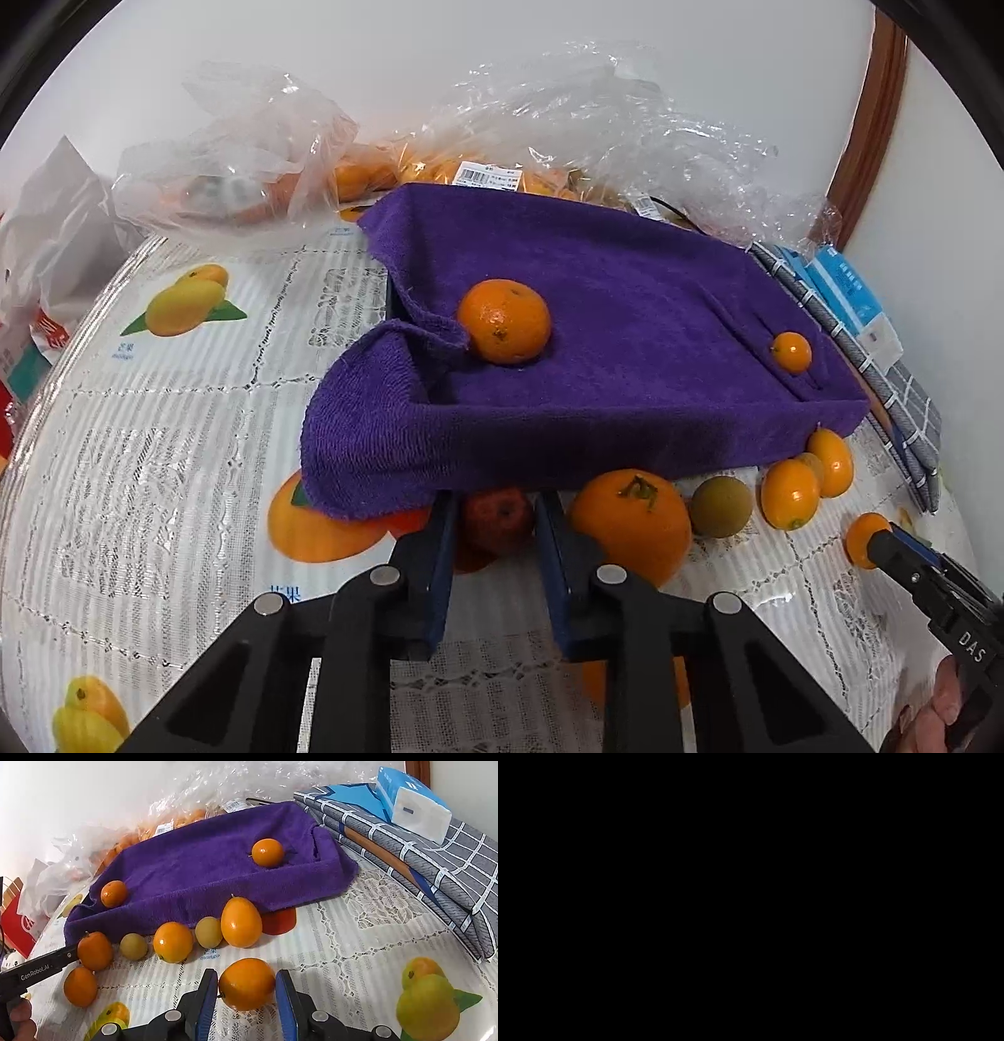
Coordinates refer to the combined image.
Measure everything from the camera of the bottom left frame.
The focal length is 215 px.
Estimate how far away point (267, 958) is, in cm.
15.8
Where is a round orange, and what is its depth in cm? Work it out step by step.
Pixel: (247, 983)
Endpoints: (247, 958), (247, 1011)
Size in the image = 1011 − 958 = 53 px
Real size ≈ 3.0 cm
Distance from the camera = focal length × real size / size in the image = 215 × 3.0 / 53 = 12.2 cm
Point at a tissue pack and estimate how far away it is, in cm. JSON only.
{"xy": [413, 802], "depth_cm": 17.1}
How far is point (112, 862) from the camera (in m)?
0.324
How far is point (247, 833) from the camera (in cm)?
30.3
